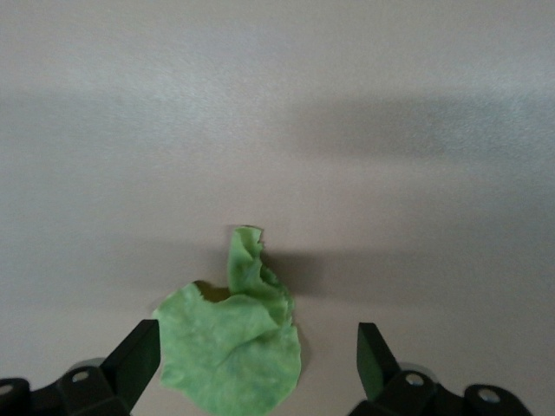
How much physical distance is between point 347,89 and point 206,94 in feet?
0.257

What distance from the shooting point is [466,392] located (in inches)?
3.90

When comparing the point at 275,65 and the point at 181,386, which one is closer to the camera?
the point at 275,65

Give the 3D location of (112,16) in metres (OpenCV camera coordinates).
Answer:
(-0.092, -0.107, 0.183)

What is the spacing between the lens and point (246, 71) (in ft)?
0.605

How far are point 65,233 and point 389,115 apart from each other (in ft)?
0.715

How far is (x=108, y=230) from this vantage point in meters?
0.219

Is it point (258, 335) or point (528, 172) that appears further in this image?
point (258, 335)

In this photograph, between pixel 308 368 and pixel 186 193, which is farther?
pixel 308 368

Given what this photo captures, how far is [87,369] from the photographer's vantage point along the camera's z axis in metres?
0.106

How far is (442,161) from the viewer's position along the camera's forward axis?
7.37 inches

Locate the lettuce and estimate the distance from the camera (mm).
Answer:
[232, 351], 224 mm

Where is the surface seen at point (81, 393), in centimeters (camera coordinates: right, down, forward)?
(-5.7, 5.2, 9.5)

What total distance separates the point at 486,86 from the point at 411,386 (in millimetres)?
156

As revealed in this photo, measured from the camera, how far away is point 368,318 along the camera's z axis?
0.717 ft

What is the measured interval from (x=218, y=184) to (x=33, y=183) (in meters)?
0.123

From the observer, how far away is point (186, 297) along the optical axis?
0.725 ft

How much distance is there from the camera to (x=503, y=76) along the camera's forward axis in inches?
6.81
